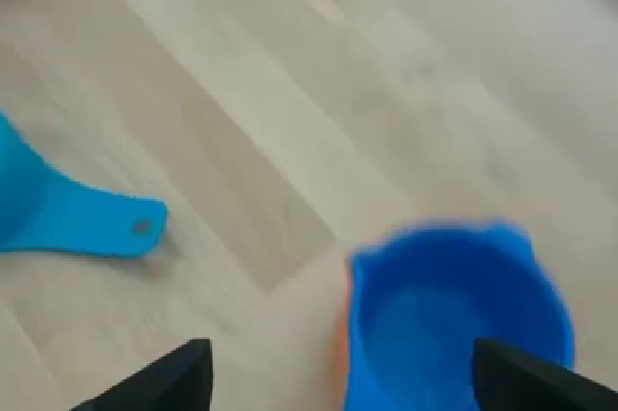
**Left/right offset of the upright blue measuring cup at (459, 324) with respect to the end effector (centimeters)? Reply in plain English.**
Lining my fingers up with the upright blue measuring cup at (459, 324) takes a sideways move of 6.2 centimeters to the right.

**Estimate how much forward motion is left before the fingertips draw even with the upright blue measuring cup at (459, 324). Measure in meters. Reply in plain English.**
In the pointing direction, the distance still to close between the jaws and the upright blue measuring cup at (459, 324) is 0.097 meters.

